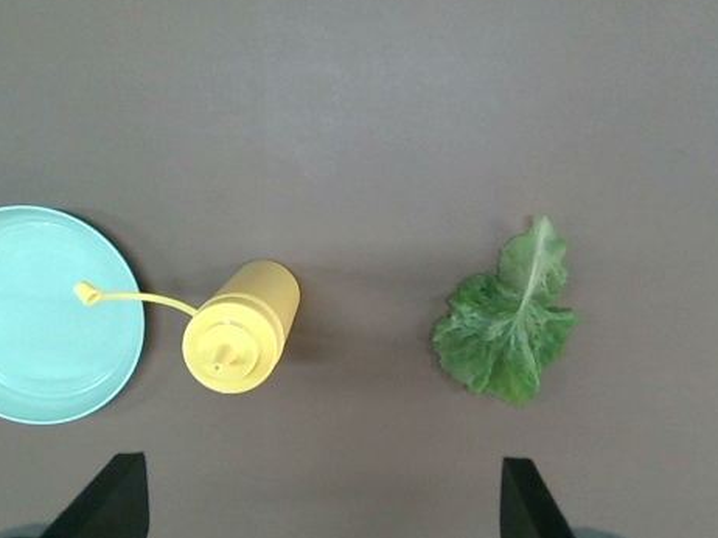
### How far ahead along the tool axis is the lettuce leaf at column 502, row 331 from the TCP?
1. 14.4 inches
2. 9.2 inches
1.

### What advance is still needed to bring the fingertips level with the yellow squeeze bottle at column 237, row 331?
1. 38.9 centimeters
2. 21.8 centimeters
2.

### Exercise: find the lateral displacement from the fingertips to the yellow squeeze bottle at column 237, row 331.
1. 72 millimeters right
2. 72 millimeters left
2.

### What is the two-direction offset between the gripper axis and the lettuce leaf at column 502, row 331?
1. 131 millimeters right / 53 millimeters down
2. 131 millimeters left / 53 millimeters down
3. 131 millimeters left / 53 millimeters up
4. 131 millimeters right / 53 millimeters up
1.

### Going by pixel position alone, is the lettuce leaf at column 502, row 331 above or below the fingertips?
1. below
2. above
2.

